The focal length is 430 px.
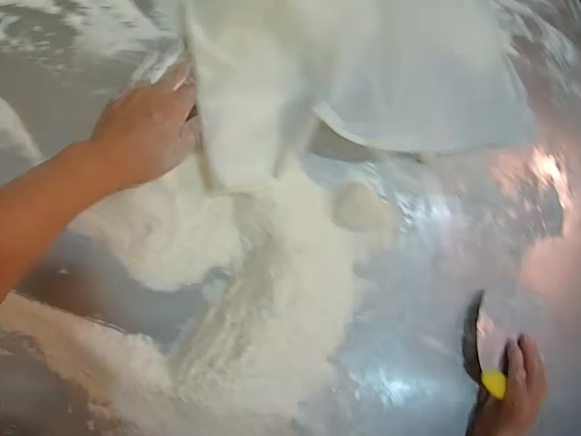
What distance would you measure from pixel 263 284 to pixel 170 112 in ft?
0.581

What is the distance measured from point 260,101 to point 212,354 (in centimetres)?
23.2

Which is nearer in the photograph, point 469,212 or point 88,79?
point 88,79

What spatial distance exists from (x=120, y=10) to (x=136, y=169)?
18.9cm

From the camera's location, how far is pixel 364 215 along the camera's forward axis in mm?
423

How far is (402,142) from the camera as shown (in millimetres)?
430

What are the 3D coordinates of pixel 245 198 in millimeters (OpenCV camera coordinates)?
(-40, -17, 380)

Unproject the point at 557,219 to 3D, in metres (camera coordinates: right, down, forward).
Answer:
(0.356, 0.009, 0.488)

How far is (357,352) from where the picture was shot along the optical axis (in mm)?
408

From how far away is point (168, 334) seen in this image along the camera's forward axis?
427mm

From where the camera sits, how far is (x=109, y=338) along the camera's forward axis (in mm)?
366

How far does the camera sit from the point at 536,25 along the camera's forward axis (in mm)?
515

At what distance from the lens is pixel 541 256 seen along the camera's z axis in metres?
0.474

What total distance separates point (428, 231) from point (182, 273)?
25.2 cm

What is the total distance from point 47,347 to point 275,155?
0.928 feet

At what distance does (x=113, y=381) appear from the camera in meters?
0.358

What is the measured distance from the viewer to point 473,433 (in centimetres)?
42.0

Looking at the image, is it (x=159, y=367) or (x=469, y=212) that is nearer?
(x=159, y=367)

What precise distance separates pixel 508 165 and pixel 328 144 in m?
0.240

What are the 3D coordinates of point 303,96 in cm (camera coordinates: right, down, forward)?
(1.5, -11.3, 40.0)
